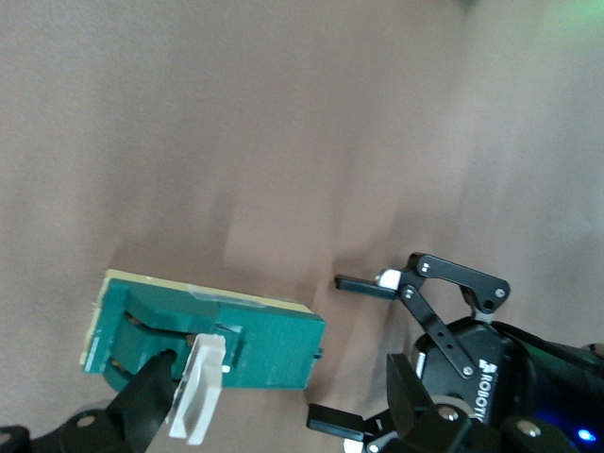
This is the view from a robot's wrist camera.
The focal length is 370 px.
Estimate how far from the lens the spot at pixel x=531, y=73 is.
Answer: ~31.2 centimetres
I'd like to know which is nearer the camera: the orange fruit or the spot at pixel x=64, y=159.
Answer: not in this picture
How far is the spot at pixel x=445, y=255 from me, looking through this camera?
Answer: ~29.7 centimetres
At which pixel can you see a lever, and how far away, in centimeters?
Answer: x=198, y=387, 13.2 centimetres
